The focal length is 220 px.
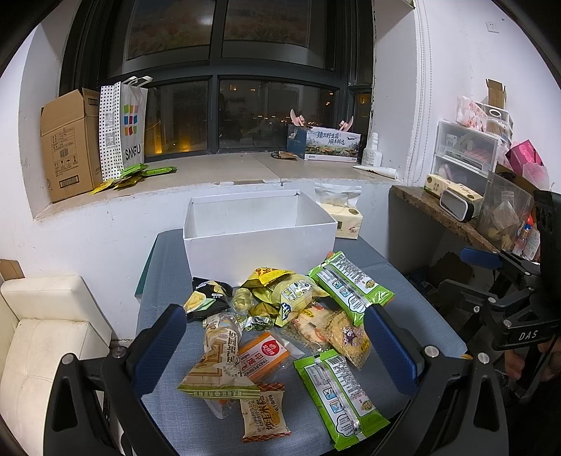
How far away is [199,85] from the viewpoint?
2.630 ft

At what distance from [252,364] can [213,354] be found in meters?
0.093

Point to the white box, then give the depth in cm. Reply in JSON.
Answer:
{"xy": [257, 241], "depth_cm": 36.5}

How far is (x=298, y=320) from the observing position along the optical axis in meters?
0.329

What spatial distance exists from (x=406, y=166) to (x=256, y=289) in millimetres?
784

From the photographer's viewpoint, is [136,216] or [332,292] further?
[136,216]

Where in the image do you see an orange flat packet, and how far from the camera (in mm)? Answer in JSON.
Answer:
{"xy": [265, 355], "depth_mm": 274}

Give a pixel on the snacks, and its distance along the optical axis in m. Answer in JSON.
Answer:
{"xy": [280, 322], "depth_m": 0.318}

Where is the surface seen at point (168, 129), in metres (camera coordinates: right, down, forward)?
(-0.544, -0.570, 0.875)

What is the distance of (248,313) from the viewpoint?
1.083 feet

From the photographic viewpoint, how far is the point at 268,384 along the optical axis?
233 millimetres

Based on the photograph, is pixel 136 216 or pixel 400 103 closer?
pixel 136 216

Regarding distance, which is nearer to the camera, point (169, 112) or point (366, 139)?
point (169, 112)

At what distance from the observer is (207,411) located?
20.3cm

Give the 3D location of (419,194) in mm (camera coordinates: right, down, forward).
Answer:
(543, -183, 679)

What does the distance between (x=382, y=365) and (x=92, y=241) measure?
817mm

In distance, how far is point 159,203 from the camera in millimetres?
536

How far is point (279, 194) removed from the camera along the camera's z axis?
55.0cm

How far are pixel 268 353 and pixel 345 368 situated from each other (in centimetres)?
11.3

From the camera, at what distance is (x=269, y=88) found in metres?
0.908
